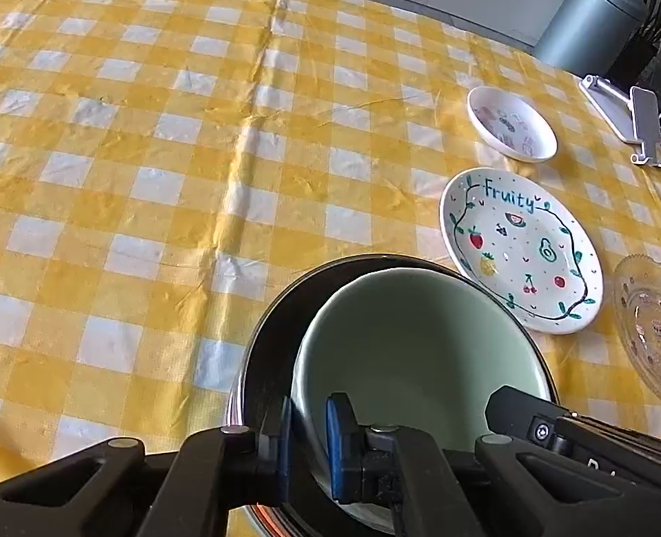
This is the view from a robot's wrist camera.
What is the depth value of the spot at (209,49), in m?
Roughly 0.392 m from the viewpoint.
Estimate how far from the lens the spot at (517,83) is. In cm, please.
The spot at (517,83) sits about 51.4 cm away.
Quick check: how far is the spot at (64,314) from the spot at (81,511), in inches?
roughly 7.9 in
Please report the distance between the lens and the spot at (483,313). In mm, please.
Close to 189 mm.
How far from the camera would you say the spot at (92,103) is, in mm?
323 mm or so.
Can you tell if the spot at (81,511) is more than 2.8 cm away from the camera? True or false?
True.
